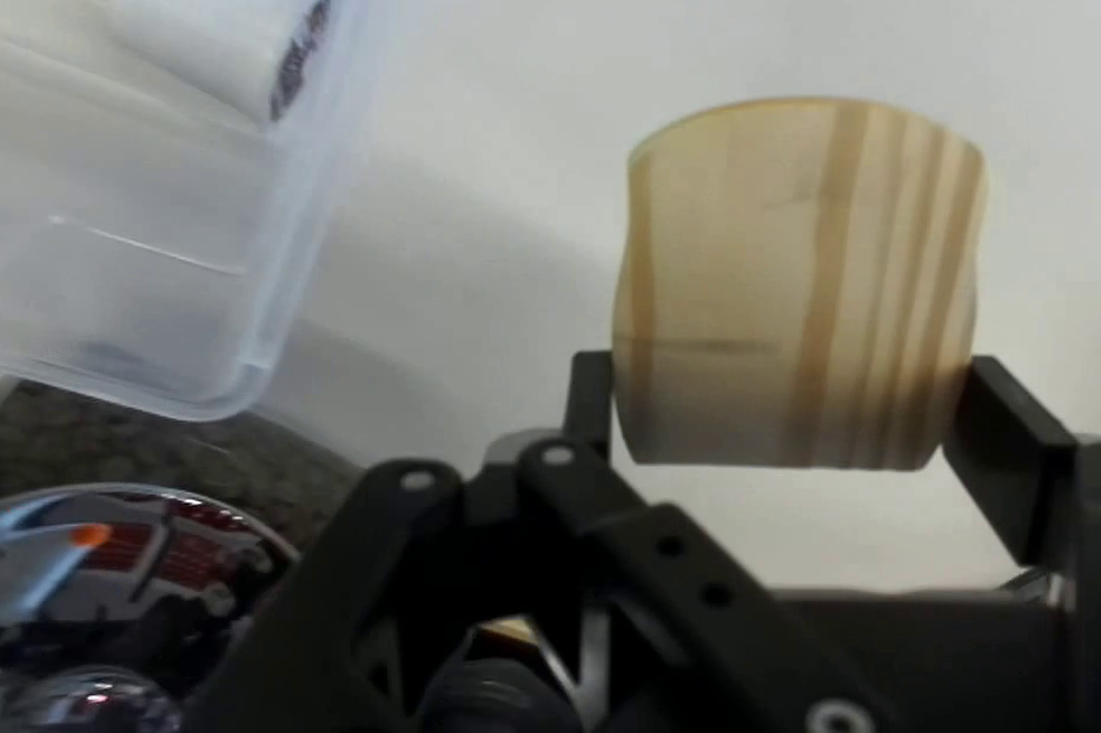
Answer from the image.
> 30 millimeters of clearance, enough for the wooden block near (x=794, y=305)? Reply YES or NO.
NO.
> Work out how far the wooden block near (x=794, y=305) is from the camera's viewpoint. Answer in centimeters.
14.4 centimeters.
